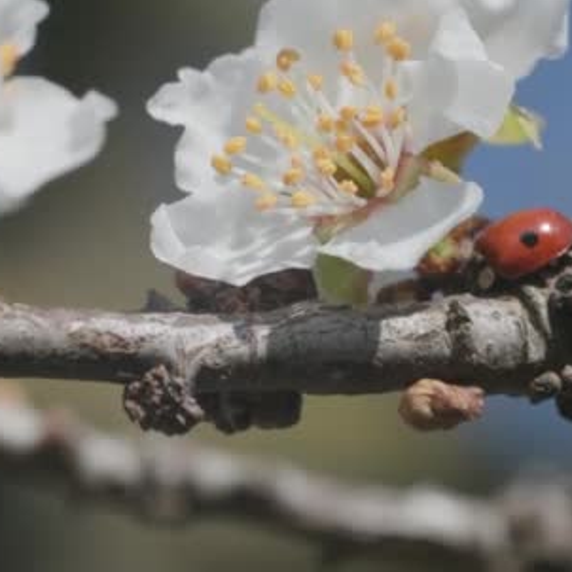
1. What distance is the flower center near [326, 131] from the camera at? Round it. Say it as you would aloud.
Fourteen centimetres.
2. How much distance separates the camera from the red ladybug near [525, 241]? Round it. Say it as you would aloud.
Thirteen centimetres.
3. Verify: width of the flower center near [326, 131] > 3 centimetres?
No.
